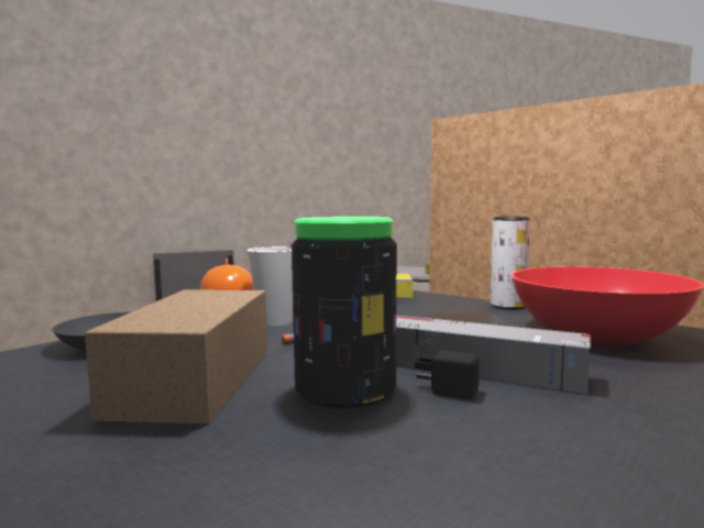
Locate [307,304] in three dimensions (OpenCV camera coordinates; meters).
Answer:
(-0.034, 0.030, 0.372)

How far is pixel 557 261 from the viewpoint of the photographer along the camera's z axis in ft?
3.27

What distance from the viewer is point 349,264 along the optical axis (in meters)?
0.36

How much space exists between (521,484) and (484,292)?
33.93 inches

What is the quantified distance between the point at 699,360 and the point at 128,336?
0.52 m

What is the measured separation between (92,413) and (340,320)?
7.57 inches

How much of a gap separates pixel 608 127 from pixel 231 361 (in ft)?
2.75

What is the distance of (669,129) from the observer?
84.9cm

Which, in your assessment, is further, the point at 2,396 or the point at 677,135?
the point at 677,135

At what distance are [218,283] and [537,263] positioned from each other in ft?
2.21

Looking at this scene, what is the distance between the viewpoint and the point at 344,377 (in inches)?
14.51

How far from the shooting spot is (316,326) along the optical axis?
36.9cm

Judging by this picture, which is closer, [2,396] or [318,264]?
[318,264]

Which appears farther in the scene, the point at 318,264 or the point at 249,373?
the point at 249,373

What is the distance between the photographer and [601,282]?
2.120 feet

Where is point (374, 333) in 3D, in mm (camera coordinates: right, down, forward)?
(17, 53, 371)

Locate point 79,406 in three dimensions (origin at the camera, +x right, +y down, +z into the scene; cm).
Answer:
(-21.4, 11.2, 38.6)

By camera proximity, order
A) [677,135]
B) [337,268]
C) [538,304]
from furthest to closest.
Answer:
[677,135] → [538,304] → [337,268]

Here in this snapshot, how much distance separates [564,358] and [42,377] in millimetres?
463

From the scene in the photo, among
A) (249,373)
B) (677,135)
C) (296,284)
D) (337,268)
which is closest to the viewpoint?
(337,268)

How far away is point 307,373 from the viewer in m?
0.38

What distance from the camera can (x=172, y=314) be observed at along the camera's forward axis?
0.41m

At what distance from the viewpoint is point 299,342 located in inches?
15.12
